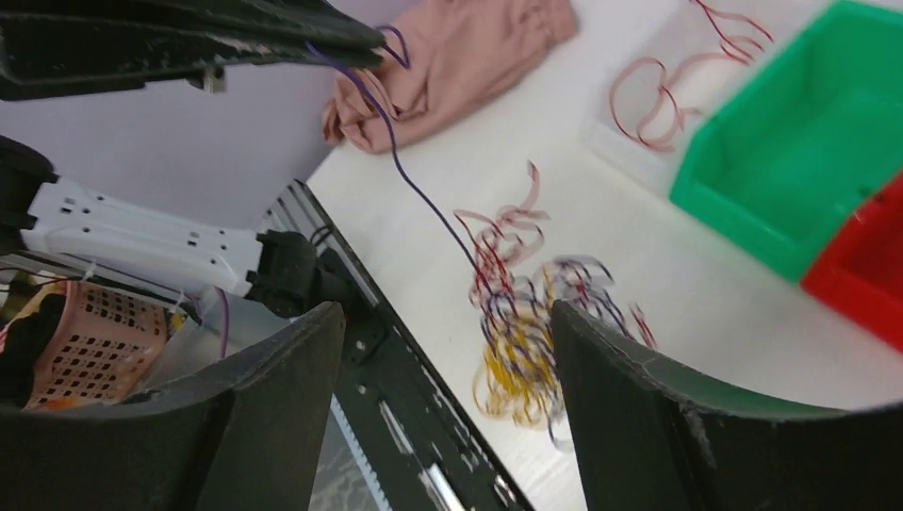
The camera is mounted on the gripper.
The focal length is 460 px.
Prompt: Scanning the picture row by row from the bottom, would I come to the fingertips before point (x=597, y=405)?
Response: No.

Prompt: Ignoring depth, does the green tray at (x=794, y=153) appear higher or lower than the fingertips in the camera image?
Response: In the camera image, the green tray at (x=794, y=153) appears higher than the fingertips.

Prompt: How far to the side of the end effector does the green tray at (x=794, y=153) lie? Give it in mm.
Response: Something like 298 millimetres right.

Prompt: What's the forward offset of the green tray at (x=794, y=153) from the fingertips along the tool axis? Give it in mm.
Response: Around 234 millimetres forward.

